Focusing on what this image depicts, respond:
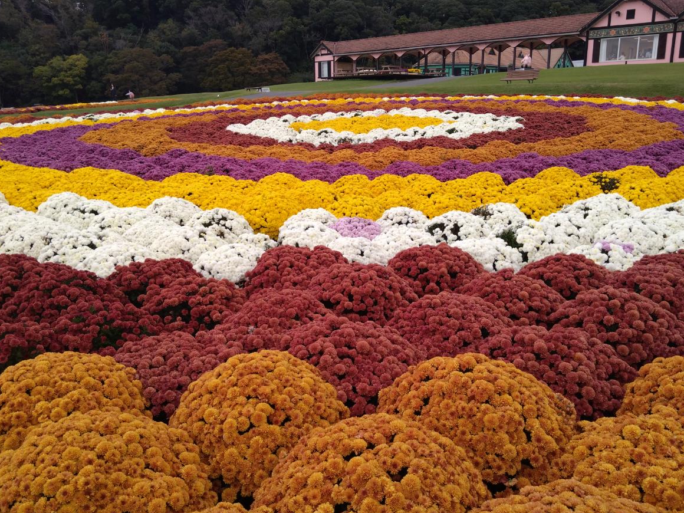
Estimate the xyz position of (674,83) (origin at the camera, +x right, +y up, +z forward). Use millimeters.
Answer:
(14784, 7687, 22661)

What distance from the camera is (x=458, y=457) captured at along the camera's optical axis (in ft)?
9.48

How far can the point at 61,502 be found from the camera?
2579 millimetres

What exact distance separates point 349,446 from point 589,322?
2550 millimetres

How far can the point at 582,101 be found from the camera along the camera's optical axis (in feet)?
62.0

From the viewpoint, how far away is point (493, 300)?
490 centimetres

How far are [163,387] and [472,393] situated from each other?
2.24 meters

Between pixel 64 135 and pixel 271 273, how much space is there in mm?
13090

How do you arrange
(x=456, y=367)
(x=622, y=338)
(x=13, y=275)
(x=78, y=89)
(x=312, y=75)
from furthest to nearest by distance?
1. (x=312, y=75)
2. (x=78, y=89)
3. (x=13, y=275)
4. (x=622, y=338)
5. (x=456, y=367)

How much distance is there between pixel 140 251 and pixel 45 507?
415 cm

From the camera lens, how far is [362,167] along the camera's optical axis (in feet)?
35.4

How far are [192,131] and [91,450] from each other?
1422cm

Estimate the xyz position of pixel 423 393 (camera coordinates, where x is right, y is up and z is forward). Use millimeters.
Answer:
(532, -887, 3366)

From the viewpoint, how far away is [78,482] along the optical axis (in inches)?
103

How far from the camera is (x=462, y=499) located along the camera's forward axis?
2.68 m

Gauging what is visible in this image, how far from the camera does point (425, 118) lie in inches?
643

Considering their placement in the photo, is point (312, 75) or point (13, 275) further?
point (312, 75)

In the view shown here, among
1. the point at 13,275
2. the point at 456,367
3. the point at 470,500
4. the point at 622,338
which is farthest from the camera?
the point at 13,275

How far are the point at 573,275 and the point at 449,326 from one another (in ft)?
5.52

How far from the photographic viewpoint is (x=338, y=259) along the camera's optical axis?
6.05 metres

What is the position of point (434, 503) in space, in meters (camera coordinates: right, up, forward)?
(0.46, -1.23, 2.58)

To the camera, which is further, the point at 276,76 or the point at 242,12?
the point at 242,12
